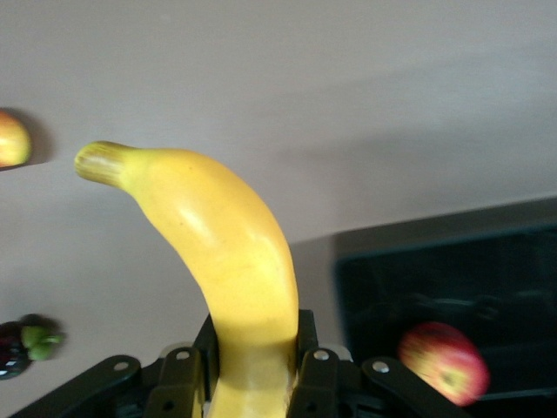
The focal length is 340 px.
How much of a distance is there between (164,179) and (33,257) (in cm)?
36.6

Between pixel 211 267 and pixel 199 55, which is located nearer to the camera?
pixel 211 267

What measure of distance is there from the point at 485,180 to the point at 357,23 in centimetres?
20.0

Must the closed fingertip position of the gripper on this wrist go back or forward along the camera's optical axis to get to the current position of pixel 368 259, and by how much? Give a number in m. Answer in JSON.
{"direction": "forward", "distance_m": 0.198}

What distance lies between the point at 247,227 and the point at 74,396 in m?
0.073

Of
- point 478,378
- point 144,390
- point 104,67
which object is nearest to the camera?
point 144,390

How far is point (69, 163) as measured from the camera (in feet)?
1.205

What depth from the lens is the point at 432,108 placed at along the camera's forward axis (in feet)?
1.076

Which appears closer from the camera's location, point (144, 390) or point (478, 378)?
point (144, 390)

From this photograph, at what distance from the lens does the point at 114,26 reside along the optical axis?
335 mm

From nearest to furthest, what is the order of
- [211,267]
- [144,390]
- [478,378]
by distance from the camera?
[144,390] < [211,267] < [478,378]

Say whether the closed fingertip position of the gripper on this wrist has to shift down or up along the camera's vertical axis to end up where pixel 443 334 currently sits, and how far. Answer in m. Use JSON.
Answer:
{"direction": "down", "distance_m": 0.058}

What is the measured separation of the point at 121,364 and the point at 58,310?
1.226 ft

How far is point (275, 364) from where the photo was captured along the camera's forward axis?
134mm

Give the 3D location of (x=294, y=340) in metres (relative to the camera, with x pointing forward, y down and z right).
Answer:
(0.138, 0.053, 0.005)

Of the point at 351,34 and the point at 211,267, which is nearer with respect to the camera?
the point at 211,267

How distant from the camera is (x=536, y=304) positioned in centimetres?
35.8

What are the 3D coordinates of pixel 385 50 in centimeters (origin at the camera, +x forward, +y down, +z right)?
(32.0, -15.6, 10.0)

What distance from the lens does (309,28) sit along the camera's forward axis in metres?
0.322

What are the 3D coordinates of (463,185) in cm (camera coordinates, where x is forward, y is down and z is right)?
(34.0, -2.7, 18.5)

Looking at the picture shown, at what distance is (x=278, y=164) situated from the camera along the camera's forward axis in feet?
1.150

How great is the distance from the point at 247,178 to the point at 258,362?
244 mm

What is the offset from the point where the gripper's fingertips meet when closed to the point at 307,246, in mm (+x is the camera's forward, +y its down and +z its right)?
(201, -26, 39)

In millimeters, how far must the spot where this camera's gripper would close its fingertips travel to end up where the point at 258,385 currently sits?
31

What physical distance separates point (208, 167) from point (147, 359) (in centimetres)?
36.1

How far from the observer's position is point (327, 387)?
0.310ft

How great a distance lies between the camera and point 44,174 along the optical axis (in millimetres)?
372
